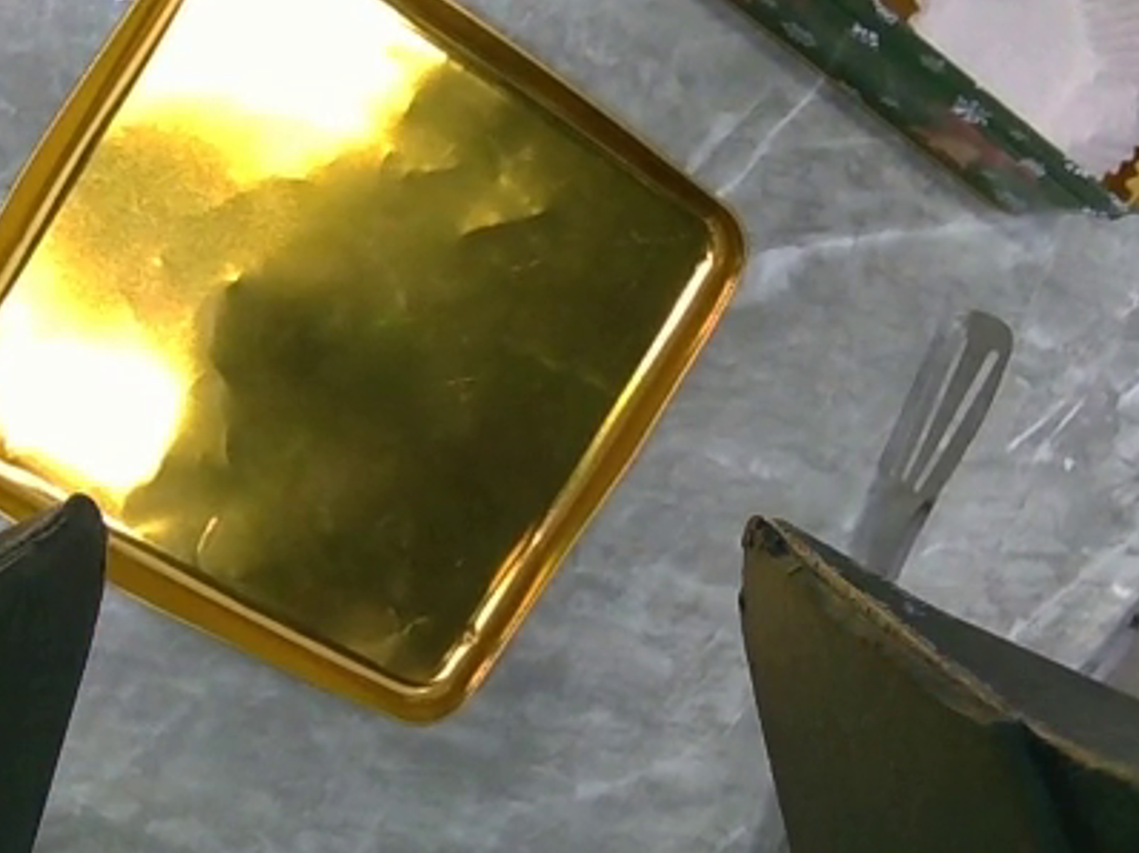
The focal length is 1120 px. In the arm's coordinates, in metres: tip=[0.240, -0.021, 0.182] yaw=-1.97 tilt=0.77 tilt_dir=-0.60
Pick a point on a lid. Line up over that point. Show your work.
Lid: at (427, 596)
Where the gripper would land: (333, 386)
Offset right in the image ≈ 0.027 m
Offset up in the image ≈ -0.062 m
Image right, in the arm's axes = (cos(yaw), sin(yaw)) = (cos(-1.97), sin(-1.97)) = (-0.389, -0.921)
Image up, in the arm's axes = (-sin(yaw), cos(yaw)) = (0.921, -0.389)
Move = offset right · image right + offset up · image up = 0.027 · (-0.389, -0.921) + (-0.062) · (0.921, -0.389) = (-0.068, -0.001) m
Goal = tip + move = (0.240, -0.021) + (-0.068, -0.001) = (0.172, -0.022) m
Length of the move = √((-0.068)² + (-0.001)²) = 0.068 m
Lined up already (within 0.02 m)? 0.068 ≥ 0.02, so no
